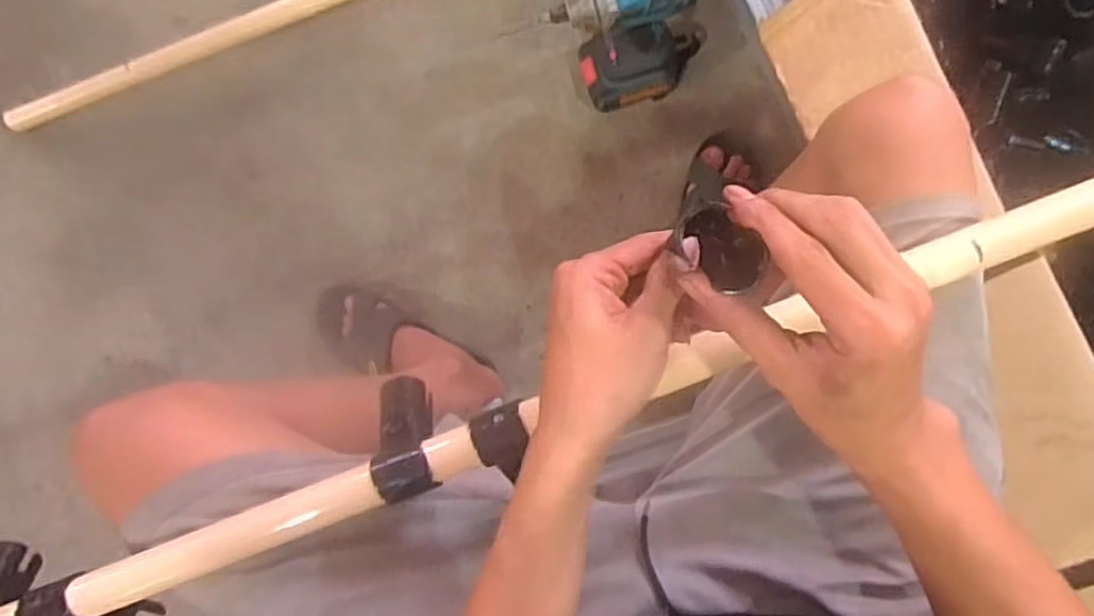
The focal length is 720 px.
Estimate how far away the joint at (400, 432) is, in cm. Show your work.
Endpoints: (394, 376), (408, 499)
Real span ~ 7.8 cm
Span in the image = sqrt((408 - 394)**2 + (499 - 376)**2) = 124 px
Depth = focal length * real span / span in the image = 720 * 7.8 / 124 = 45.3 cm
